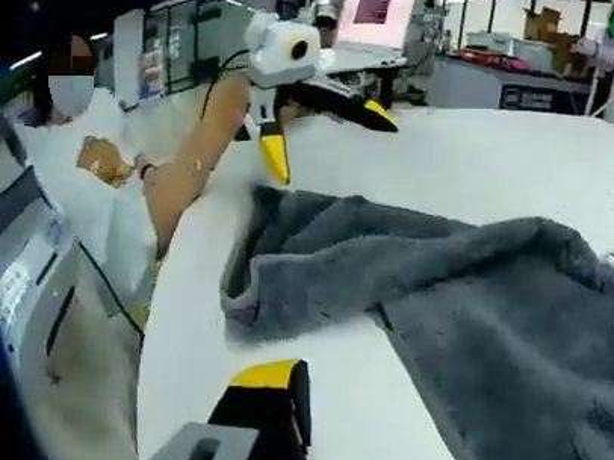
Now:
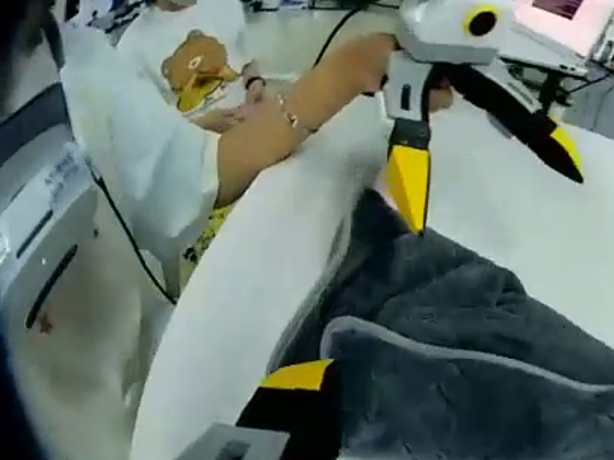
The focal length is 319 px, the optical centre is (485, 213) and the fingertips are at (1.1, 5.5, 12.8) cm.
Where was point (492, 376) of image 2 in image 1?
[357, 249]
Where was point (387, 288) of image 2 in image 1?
[281, 229]
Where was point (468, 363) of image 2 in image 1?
[341, 250]
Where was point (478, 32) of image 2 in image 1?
[298, 57]
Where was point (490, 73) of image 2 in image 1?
[314, 81]
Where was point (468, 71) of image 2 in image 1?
[300, 86]
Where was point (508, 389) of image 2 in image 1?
[370, 252]
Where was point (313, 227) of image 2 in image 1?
[232, 239]
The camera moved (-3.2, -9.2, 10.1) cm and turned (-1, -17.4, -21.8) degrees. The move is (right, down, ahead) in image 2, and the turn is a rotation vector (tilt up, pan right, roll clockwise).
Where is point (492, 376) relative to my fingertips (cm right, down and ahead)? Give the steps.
Same point in image 1: (357, 249)
Lens distortion: too large to triangulate
Estimated depth ≈ 16.2 cm
Right of the camera ≈ 0.4 cm
Down from the camera ≈ 9.1 cm
From the fingertips = (right, down, depth) − fingertips = (0.4, 9.1, 16.2) − (1.1, 5.5, 12.8) = (-0.7, 3.6, 3.4) cm
Is that point where the fingertips would close? no
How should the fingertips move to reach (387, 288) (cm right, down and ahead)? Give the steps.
Same point in image 1: (281, 229)
Lens distortion: too large to triangulate
Estimated depth ≈ 19.4 cm
Right of the camera ≈ -6.2 cm
Down from the camera ≈ 4.8 cm
From the fingertips = (right, down, depth) − fingertips = (-6.2, 4.8, 19.4) − (1.1, 5.5, 12.8) = (-7.3, -0.7, 6.6) cm
Is that point where the fingertips would close? no
